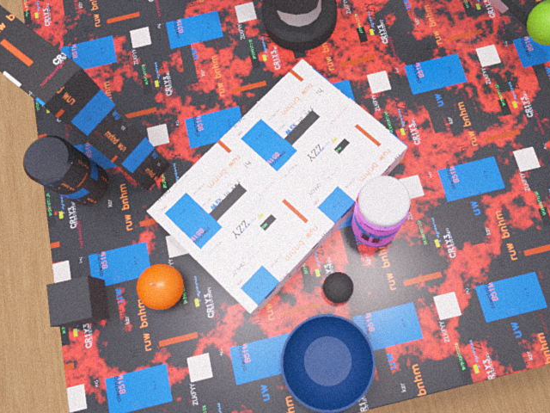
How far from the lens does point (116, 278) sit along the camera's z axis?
0.764 meters

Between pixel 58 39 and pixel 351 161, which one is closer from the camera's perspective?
pixel 351 161

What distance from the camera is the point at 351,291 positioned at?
0.694 meters

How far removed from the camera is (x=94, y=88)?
0.551 meters

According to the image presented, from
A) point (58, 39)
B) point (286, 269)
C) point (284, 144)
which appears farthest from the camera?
point (58, 39)

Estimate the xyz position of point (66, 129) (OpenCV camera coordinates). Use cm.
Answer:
(-32.7, -12.1, 83.2)

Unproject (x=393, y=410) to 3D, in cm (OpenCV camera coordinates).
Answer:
(31.4, 54.2, 135.5)

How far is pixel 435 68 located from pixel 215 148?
36.5 centimetres

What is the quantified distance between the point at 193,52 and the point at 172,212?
0.284m

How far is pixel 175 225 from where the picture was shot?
718mm

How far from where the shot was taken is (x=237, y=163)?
28.77 inches

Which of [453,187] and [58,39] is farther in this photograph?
[58,39]

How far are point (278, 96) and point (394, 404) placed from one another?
96.9cm

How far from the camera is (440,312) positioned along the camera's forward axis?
0.704 meters

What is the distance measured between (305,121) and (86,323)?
42.0 cm

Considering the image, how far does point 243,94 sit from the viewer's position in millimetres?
816

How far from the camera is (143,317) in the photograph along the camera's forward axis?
746mm
